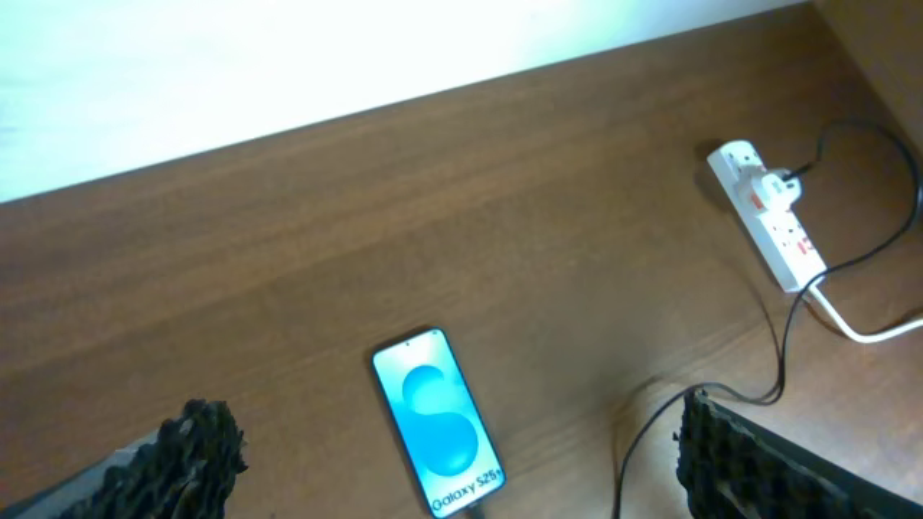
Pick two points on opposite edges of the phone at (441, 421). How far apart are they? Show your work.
Actual span ≈ 7.4 cm
Opposite edges: (401, 438), (475, 407)
Apparent span = √((475 - 401)² + (438 - 407)²) = 80 px
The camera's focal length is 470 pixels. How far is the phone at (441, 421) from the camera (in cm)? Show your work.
Distance from the camera = focal length × actual span / apparent span = 470 × 7.4 / 80 = 43.5 cm
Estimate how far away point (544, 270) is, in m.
0.52
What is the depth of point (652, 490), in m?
0.47
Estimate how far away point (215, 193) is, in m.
0.46
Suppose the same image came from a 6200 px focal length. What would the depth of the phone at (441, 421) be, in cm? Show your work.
Distance from the camera = focal length × actual span / apparent span = 6200 × 7.4 / 80 = 573.5 cm
